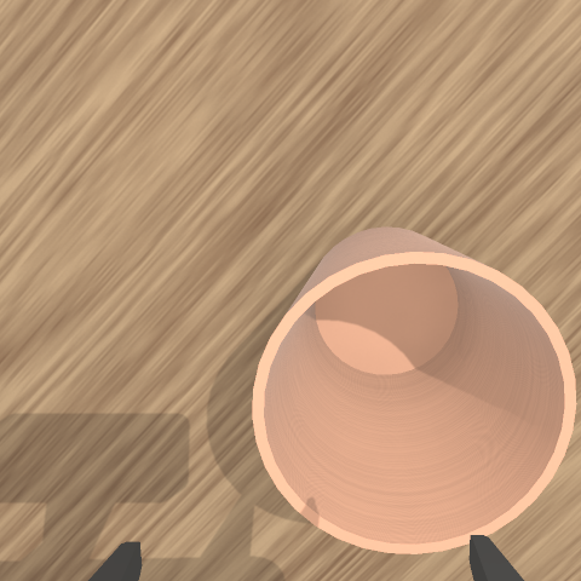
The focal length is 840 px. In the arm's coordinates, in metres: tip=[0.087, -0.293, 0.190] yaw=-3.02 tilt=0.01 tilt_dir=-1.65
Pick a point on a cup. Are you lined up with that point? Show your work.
Cup: pixel (412, 396)
Where the gripper would land: (313, 291)
Offset right in the picture ~ 0.035 m
Offset up in the picture ~ -0.046 m
Picture right, in the arm's axes = (cos(yaw), sin(yaw)) = (cos(-3.02), sin(-3.02)) = (-0.993, -0.121)
Picture up, in the arm's axes = (-sin(yaw), cos(yaw)) = (0.121, -0.993)
Move = offset right * picture right + offset up * picture up = 0.035 * (-0.993, -0.121) + (-0.046) * (0.121, -0.993) = (-0.040, 0.041) m
Target = tip + move = (0.087, -0.293) + (-0.040, 0.041) = (0.047, -0.252) m
Length of the move = sqrt((-0.040)**2 + 0.041**2) = 0.057 m
Lined up (within 0.02 m)? 0.057 >= 0.02, so no
